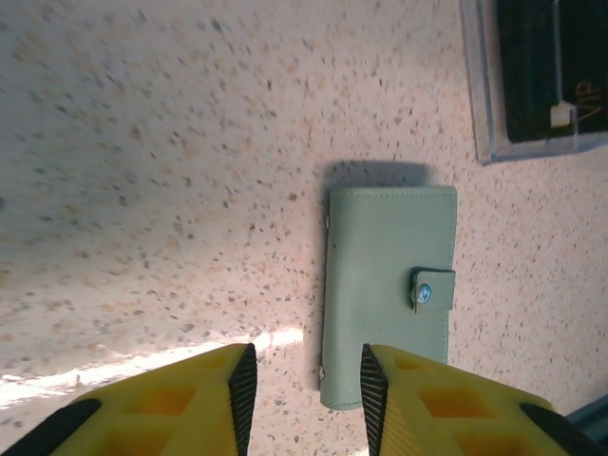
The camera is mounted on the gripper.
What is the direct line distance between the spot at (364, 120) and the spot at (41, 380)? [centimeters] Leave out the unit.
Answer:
16.8
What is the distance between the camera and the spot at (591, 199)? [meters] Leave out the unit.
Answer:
0.295
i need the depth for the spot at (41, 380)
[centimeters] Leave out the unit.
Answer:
12.7
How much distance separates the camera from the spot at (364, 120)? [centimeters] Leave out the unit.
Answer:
17.9
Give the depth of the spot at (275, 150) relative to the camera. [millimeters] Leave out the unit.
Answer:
159
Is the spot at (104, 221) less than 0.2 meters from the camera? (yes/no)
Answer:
Yes.
